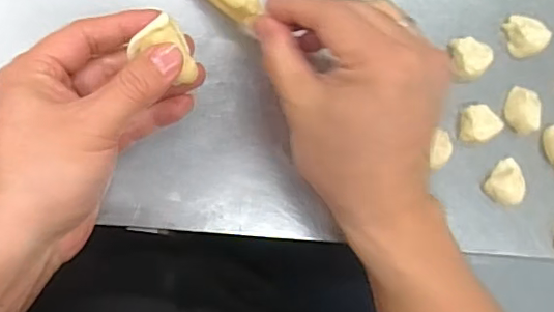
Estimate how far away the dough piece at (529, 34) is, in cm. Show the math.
Edge pixels: (503, 33), (551, 33)
True size ≈ 3.3 cm
Apparent size = 551 − 503 = 48 px
Focal length ≈ 590 px
Depth = focal length × true size / apparent size = 590 × 3.3 / 48 = 40.6 cm
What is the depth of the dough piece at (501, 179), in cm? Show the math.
Edge pixels: (506, 158), (506, 207)
True size ≈ 3.3 cm
Apparent size = 207 − 158 = 49 px
Depth = focal length × true size / apparent size = 590 × 3.3 / 49 = 39.7 cm
